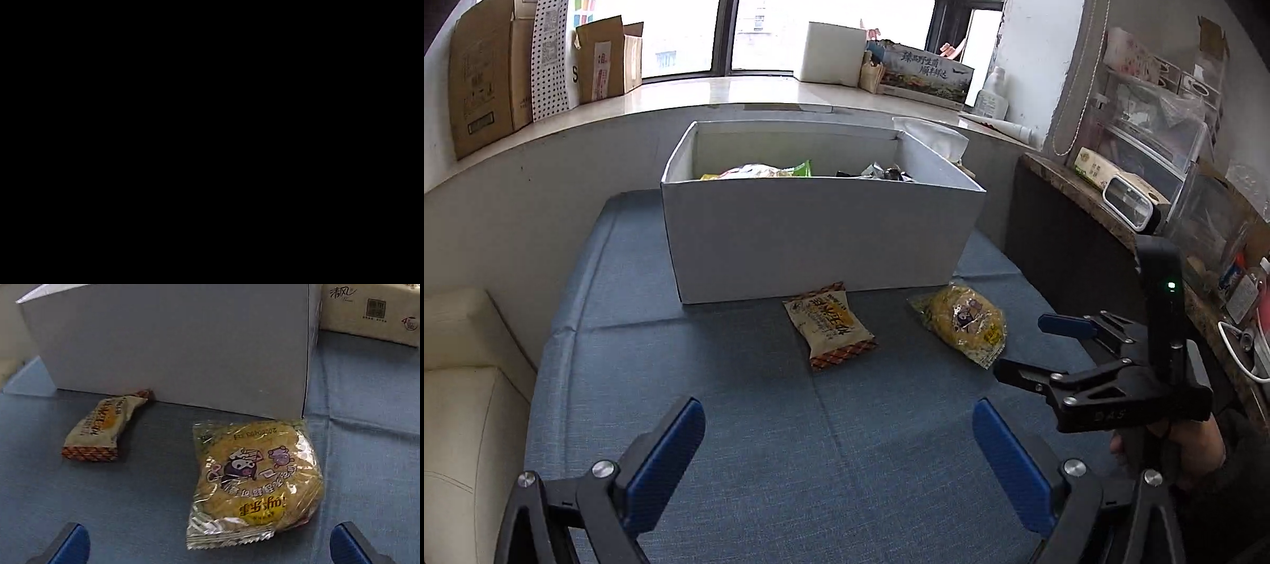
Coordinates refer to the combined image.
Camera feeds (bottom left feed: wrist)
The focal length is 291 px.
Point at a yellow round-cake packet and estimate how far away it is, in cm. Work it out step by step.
Location: (253, 484)
Edges: (196, 485), (323, 481)
Size in pixels = √((323 − 196)² + (485 − 481)²) = 127 px
Actual size ≈ 7.7 cm
Depth = focal length × actual size / size in pixels = 291 × 7.7 / 127 = 17.6 cm
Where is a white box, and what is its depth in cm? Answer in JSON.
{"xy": [194, 338], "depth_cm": 19.8}
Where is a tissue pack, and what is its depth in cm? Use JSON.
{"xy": [373, 300], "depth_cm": 26.3}
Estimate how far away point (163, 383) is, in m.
0.245
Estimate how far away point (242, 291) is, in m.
0.159
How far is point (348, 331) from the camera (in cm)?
30.6
